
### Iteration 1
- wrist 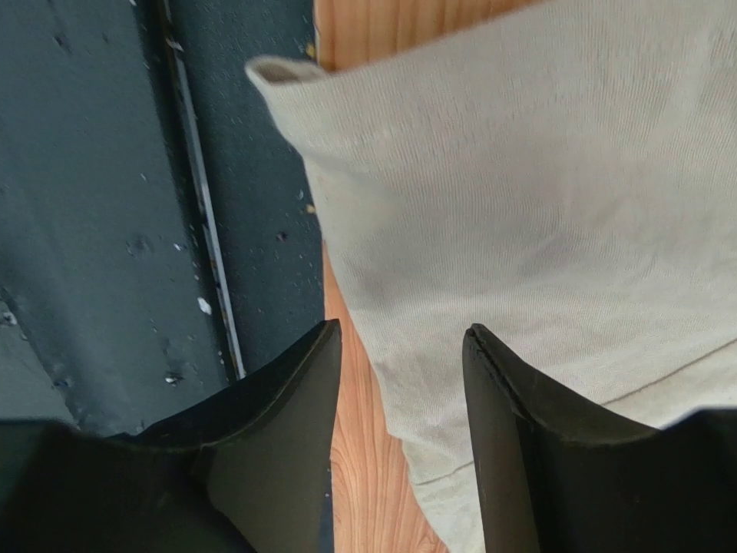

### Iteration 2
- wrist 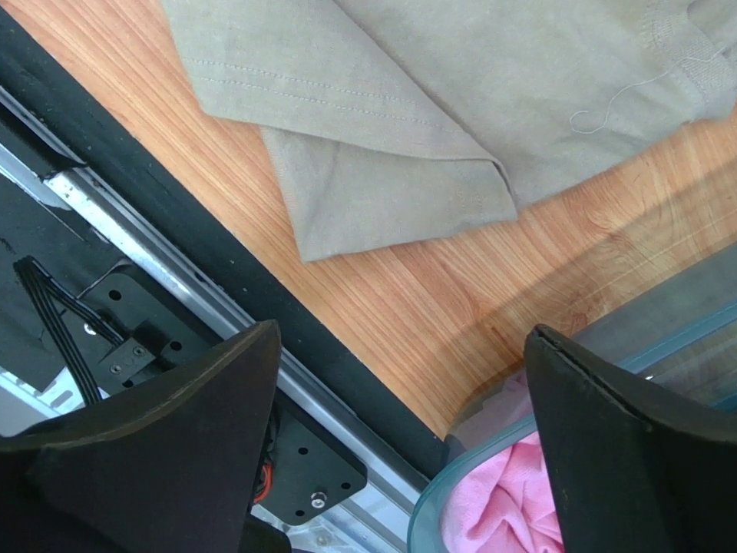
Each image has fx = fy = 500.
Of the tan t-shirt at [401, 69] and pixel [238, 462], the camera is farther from the tan t-shirt at [401, 69].
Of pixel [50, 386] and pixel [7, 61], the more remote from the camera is pixel [50, 386].
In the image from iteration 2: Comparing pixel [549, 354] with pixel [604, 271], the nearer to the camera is pixel [549, 354].
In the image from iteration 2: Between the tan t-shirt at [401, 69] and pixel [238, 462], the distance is 17.6 centimetres.
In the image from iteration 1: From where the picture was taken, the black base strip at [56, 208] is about 14.5 centimetres away.
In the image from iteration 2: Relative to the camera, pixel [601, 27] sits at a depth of 20.9 centimetres.
